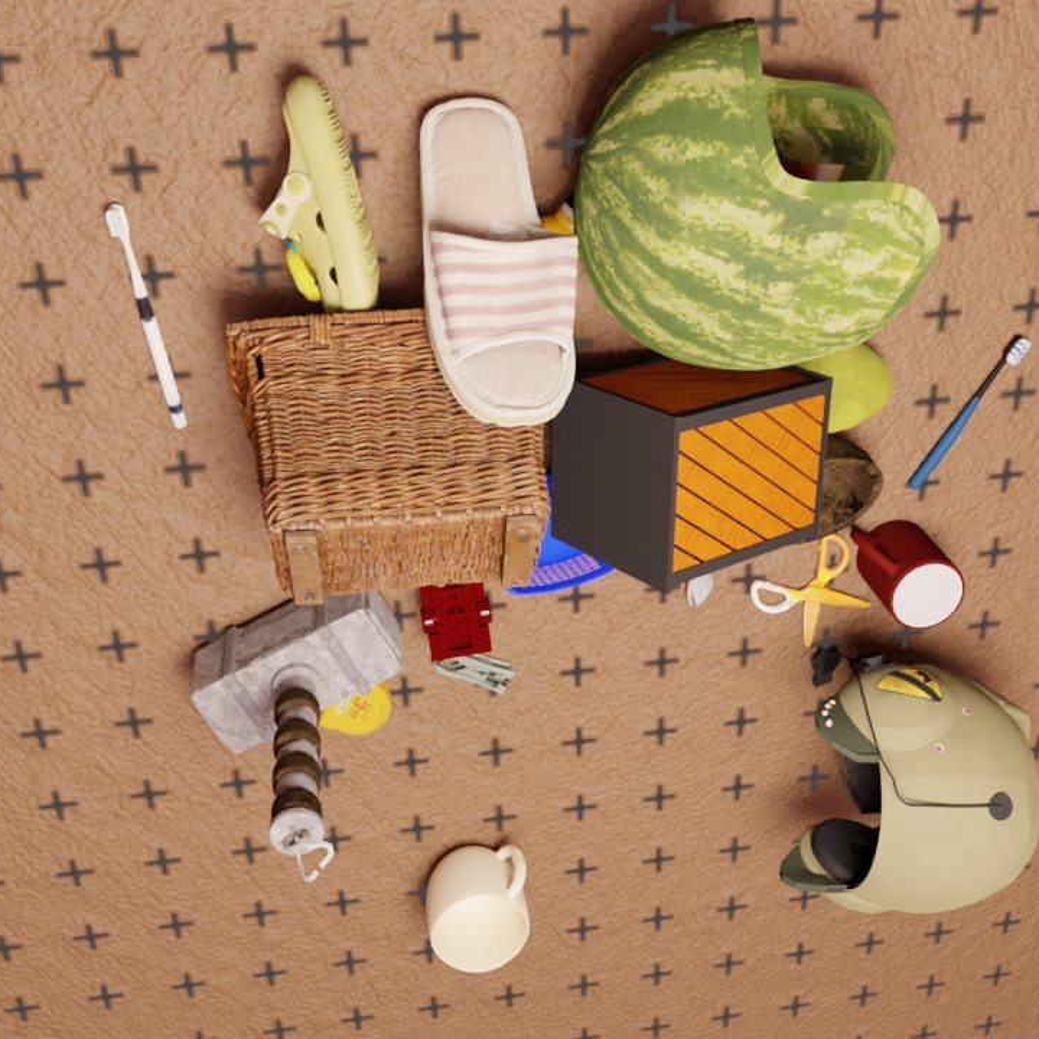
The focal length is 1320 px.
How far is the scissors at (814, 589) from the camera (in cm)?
127.3
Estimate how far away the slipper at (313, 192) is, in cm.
99.5
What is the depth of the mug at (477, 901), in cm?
131.8
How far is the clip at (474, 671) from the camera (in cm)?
124.2
